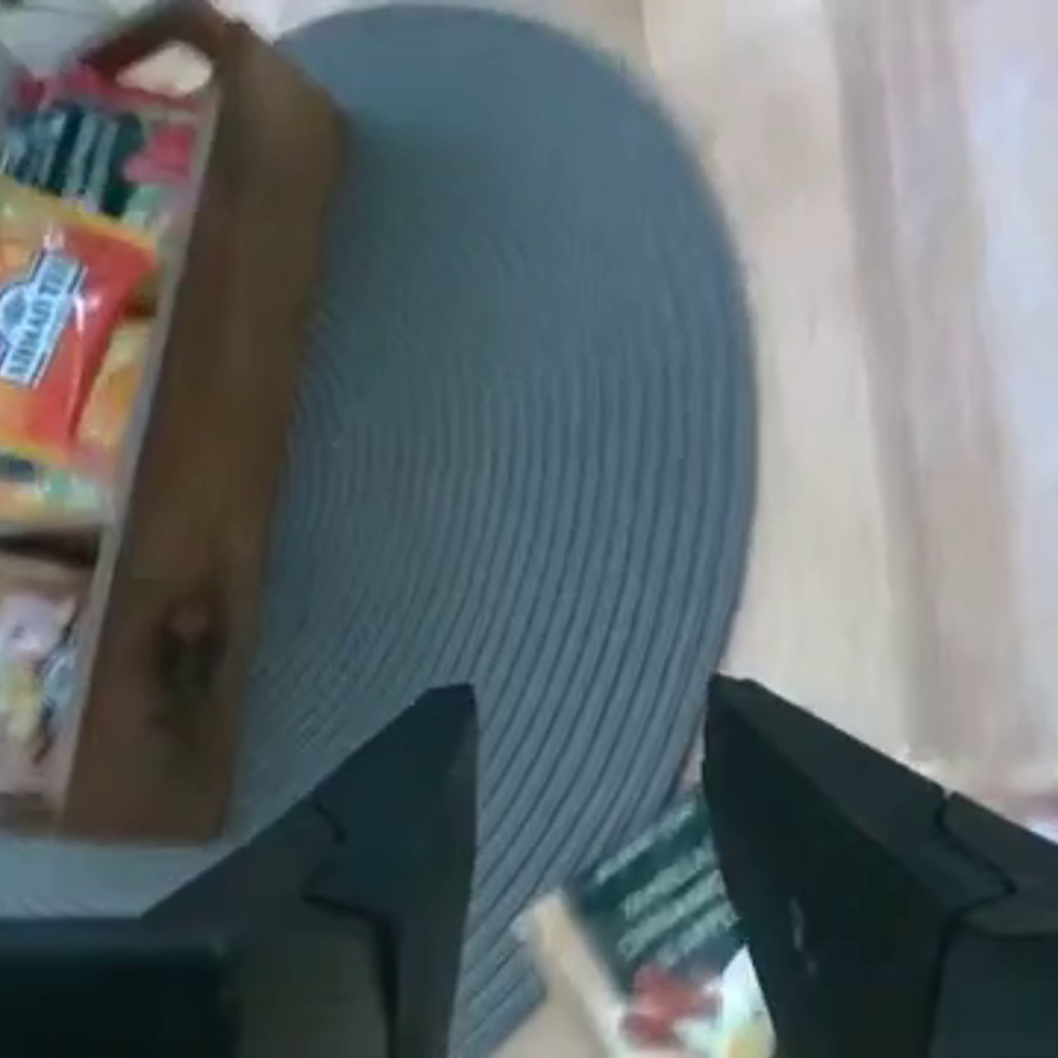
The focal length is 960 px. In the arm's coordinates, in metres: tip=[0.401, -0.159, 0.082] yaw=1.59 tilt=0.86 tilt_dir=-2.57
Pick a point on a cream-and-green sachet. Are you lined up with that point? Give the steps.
Cream-and-green sachet: at (648, 903)
Spot straight below the gripper: (787, 775)
Error right in the picture ≈ -0.028 m
Error up in the picture ≈ -0.022 m
Picture right, in the arm's axes = (cos(yaw), sin(yaw)) = (cos(1.59), sin(1.59)) = (-0.019, 1.000)
Picture up, in the arm's axes = (-sin(yaw), cos(yaw)) = (-1.000, -0.019)
Move = error right × picture right + error up × picture up = -0.028 × (-0.019, 1.000) + (-0.022) × (-1.000, -0.019) = (0.023, -0.028) m
Goal = tip + move = (0.401, -0.159) + (0.023, -0.028) = (0.424, -0.187) m
Distance to move = √(0.023² + (-0.028)²) = 0.036 m
Lined up (within 0.02 m)? 0.036 ≥ 0.02, so no
